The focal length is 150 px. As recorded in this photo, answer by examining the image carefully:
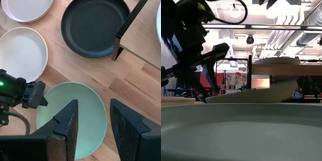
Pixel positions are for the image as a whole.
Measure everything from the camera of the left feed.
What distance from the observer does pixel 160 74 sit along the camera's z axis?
38.8cm

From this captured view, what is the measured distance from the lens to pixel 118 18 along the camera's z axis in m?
0.413

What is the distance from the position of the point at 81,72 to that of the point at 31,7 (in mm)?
279

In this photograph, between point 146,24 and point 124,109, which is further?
point 146,24

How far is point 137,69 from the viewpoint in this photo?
40.0 cm

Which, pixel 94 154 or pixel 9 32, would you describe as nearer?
pixel 94 154

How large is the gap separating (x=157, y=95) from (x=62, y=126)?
15.14 inches

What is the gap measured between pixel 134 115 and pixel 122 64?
34.8cm

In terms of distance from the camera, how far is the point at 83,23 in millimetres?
431

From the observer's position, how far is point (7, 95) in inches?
11.85

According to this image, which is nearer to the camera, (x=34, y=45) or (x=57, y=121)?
(x=57, y=121)

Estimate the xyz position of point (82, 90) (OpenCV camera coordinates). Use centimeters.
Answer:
(0.7, 2.8, 41.0)

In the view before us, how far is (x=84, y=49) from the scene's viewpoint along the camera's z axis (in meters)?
0.421

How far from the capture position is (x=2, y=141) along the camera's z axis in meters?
0.034

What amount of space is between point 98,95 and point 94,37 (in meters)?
0.171

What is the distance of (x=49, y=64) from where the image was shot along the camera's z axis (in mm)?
449

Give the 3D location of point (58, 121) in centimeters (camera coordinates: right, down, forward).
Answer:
(-1.0, 2.0, 6.9)
